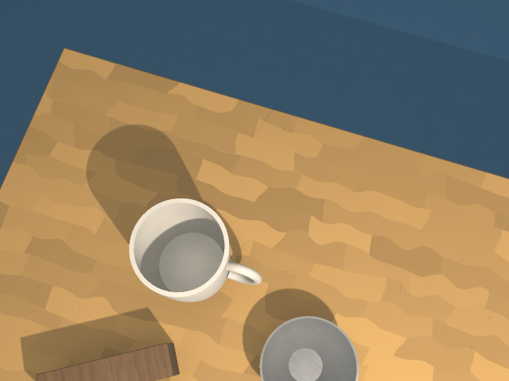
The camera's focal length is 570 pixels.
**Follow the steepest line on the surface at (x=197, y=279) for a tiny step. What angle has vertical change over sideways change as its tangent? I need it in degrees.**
0°

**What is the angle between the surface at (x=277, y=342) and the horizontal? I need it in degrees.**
56°

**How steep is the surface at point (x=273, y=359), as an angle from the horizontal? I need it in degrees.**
54°

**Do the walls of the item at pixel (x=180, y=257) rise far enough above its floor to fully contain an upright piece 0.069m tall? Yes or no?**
yes

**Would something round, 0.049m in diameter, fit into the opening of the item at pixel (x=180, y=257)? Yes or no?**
yes

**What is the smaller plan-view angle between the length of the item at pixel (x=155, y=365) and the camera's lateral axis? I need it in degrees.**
13°

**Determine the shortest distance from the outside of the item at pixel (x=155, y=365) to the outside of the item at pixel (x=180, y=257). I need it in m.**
0.045m

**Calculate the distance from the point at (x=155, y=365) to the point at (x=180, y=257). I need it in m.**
0.136m

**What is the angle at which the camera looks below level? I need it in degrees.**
74°

